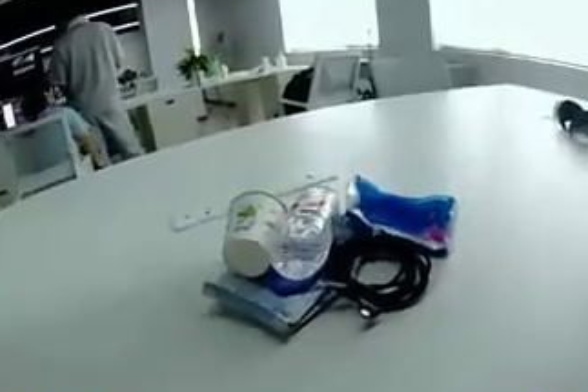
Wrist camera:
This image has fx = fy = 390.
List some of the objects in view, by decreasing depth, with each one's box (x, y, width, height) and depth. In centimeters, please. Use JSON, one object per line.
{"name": "green potted plant", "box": [177, 47, 36, 39], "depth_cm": 322.7}
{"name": "grey mesh chair", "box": [282, 53, 78, 56], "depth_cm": 248.1}
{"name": "grey mesh chair", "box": [4, 111, 80, 88], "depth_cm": 196.4}
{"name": "grey mesh chair", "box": [371, 51, 80, 47], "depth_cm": 154.4}
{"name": "white power strip", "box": [169, 173, 170, 60], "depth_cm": 60.3}
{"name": "blue plastic packet", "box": [348, 175, 109, 80], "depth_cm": 44.7}
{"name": "white paper cup", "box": [222, 191, 66, 88], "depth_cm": 40.7}
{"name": "clear plastic bottle", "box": [271, 186, 68, 108], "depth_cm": 40.4}
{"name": "coiled black cable", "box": [324, 235, 107, 86], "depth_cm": 37.7}
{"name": "blue plastic packet", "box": [202, 272, 124, 67], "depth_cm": 35.9}

